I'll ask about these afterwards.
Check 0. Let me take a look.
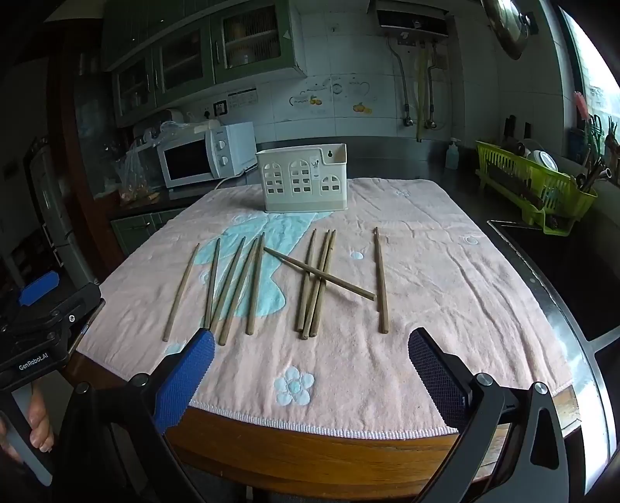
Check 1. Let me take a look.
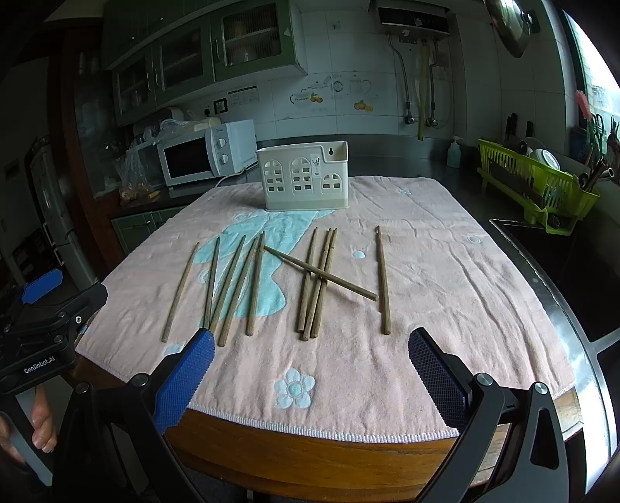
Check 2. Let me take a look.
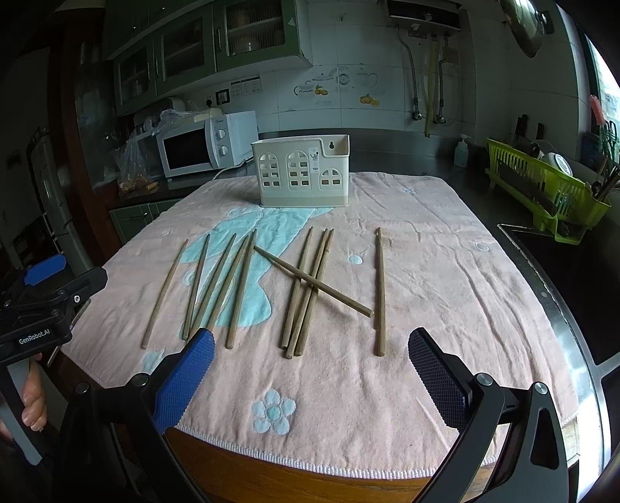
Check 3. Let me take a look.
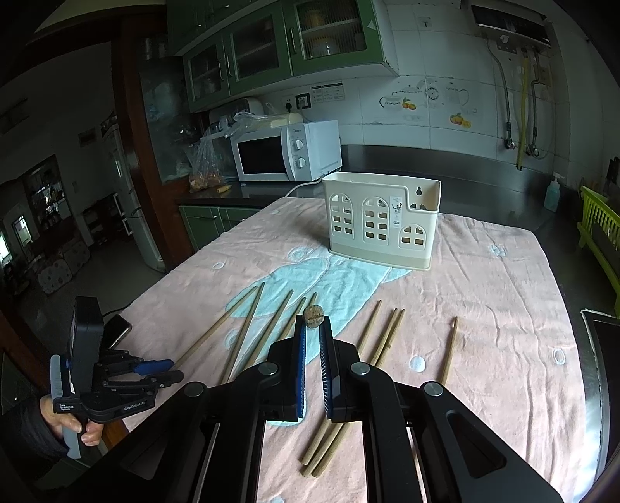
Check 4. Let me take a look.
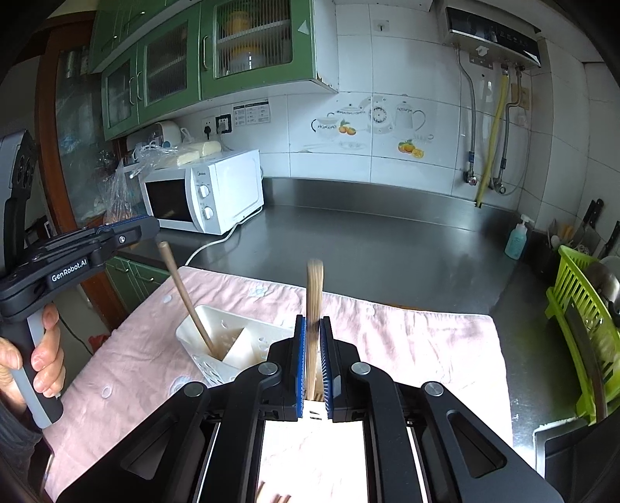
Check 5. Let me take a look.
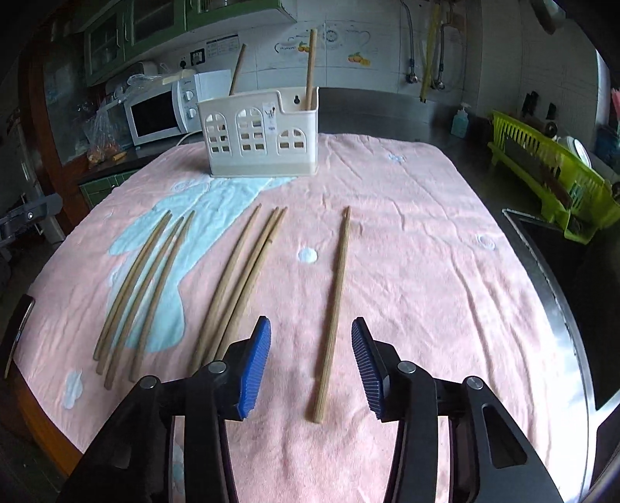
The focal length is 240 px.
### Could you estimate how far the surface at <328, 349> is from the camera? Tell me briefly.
16.4 cm, roughly.

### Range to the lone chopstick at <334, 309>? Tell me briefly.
It's 18.8 cm away.

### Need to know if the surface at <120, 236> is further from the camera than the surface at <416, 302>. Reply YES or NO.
YES.

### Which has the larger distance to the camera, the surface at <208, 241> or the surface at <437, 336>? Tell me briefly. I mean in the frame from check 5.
It's the surface at <208, 241>.

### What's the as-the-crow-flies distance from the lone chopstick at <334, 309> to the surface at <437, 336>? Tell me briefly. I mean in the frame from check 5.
Straight line: 8.9 cm.

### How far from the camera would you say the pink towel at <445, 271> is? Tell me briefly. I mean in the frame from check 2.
29.2 cm.

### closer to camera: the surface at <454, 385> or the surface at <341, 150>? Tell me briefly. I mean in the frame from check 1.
The closer one is the surface at <454, 385>.

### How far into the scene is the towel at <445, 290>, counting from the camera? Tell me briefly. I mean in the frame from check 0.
Somewhere near 27.8 cm.

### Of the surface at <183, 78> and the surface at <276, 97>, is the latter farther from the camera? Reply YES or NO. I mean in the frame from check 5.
NO.

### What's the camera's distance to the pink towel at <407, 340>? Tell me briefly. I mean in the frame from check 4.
It's 38.4 cm away.

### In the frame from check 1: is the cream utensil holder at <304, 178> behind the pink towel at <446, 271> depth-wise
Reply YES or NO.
YES.

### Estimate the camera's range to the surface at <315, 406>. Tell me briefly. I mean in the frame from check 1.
The surface at <315, 406> sits about 18.0 cm away.

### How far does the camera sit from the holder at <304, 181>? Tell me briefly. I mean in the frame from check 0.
Depth: 49.0 cm.

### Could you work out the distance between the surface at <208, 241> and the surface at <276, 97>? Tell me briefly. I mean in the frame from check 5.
About 22.1 cm, straight-line.

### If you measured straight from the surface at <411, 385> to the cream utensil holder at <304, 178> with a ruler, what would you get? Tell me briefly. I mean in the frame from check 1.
I get 42.9 cm.

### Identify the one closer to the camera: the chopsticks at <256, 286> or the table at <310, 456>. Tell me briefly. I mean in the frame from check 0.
Pretty sure it's the table.

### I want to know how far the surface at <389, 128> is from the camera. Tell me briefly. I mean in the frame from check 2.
About 103.1 cm.

